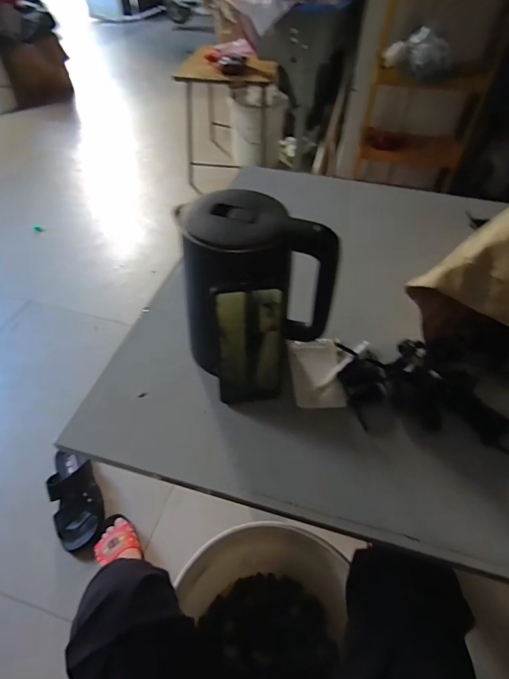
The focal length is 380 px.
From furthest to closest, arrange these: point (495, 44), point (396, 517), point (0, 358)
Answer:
point (495, 44)
point (0, 358)
point (396, 517)

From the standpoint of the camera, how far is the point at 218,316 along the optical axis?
414 mm

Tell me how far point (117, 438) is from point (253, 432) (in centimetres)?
16.7

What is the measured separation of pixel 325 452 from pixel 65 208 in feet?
6.854

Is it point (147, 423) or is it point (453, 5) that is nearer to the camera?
point (147, 423)

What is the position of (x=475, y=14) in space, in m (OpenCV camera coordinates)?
(0.836, -1.229, 1.444)

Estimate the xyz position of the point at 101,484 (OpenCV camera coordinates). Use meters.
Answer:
(-0.379, 0.358, 0.945)

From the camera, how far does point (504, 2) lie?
134.2 cm

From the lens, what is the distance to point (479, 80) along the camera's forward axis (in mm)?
1473

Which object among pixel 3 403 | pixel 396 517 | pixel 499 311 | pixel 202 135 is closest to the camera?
pixel 396 517

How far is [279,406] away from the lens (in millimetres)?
499

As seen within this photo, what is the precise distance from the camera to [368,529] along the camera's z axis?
0.402 m

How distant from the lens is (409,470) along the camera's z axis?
1.453ft

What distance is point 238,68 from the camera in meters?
1.958

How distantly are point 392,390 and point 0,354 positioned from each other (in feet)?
4.244

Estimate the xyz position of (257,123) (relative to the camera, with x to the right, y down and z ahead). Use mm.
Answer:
(16, -1181, 2089)

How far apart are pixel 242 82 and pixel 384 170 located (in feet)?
2.795

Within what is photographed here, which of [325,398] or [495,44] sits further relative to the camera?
[495,44]

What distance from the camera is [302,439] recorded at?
1.549 feet

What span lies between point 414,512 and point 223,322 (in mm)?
295

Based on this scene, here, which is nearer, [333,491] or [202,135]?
[333,491]

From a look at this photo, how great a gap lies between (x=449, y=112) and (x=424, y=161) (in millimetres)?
209

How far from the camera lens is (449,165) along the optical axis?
1.699 m
